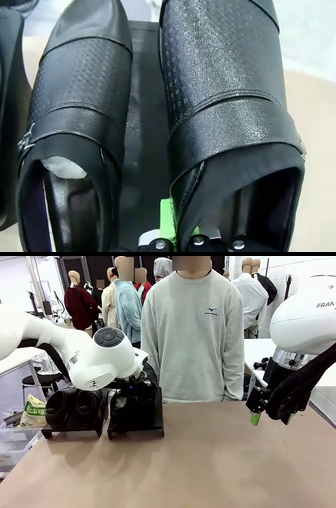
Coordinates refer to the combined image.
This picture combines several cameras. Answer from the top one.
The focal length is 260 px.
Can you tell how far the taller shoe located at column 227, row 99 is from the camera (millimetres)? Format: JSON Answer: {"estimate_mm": 113}
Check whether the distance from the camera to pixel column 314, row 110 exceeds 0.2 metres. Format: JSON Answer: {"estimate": true}
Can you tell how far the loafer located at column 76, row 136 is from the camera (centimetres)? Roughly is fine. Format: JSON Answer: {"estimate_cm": 15}
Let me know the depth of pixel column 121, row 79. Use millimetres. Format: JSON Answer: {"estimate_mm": 198}
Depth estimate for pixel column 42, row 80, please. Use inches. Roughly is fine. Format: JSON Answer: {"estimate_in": 7}
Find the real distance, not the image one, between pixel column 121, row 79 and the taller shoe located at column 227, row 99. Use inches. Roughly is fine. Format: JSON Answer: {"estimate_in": 4}
